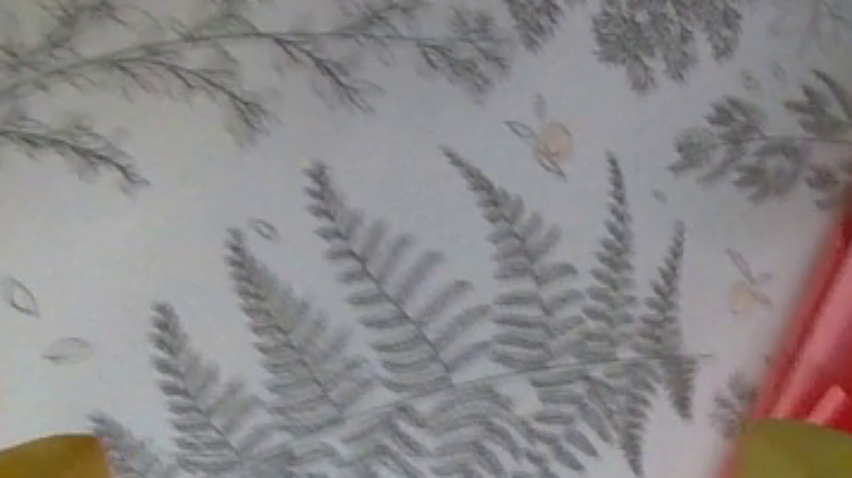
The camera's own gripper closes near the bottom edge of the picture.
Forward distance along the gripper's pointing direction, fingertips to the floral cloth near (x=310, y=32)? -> Around 9.3 centimetres.
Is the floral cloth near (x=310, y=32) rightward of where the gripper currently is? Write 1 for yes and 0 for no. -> 0
